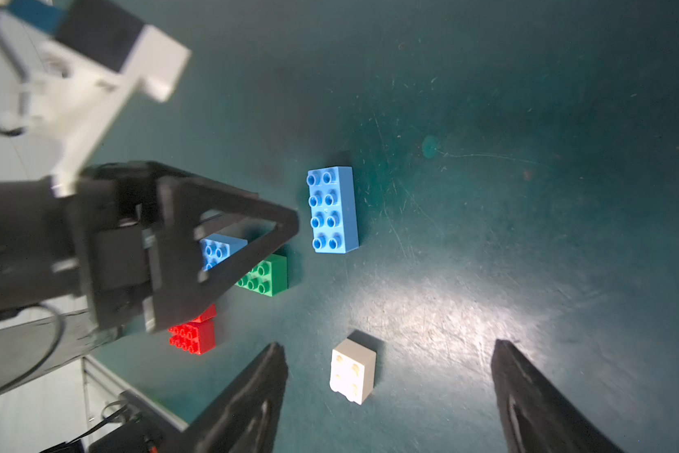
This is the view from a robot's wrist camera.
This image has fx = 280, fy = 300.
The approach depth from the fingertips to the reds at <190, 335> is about 6.7 inches.
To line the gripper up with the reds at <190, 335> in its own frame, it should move 9.0 inches left and 7.6 inches down.
